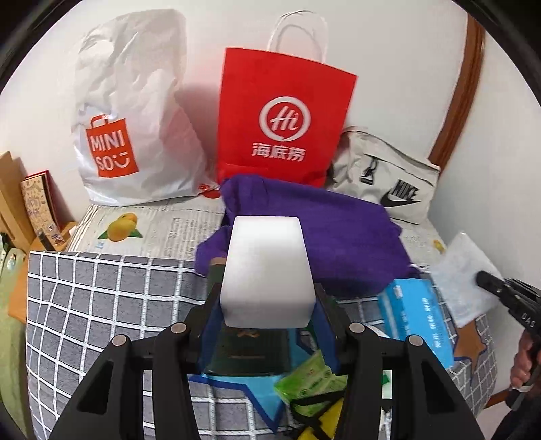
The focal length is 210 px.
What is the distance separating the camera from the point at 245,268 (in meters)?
0.113

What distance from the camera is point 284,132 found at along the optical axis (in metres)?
0.333

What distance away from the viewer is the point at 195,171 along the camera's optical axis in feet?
1.138

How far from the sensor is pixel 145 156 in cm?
24.4

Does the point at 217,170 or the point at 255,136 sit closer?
the point at 255,136

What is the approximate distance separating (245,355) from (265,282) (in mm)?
92

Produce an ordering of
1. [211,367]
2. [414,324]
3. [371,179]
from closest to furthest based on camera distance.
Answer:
[211,367] → [414,324] → [371,179]

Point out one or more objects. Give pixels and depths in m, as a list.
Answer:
- purple cloth (321, 234): 0.358 m
- green packet (311, 382): 0.170 m
- white Miniso bag (132, 129): 0.205 m
- grey Nike bag (385, 183): 0.396 m
- white foam block (267, 267): 0.115 m
- blue tissue pack (416, 318): 0.207 m

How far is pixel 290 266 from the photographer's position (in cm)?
11.7

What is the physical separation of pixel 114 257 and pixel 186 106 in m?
0.333

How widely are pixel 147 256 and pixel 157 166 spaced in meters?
0.134

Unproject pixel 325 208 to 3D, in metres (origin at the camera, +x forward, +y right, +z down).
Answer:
(0.407, 0.118, -0.054)

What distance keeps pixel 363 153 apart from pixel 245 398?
0.477 m

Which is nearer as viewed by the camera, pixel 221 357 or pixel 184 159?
pixel 221 357

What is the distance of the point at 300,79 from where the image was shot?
26.2 cm

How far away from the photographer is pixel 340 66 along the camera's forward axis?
0.338 m

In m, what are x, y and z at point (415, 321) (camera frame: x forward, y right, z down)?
(0.205, 0.195, 0.113)

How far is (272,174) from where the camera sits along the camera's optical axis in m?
0.396
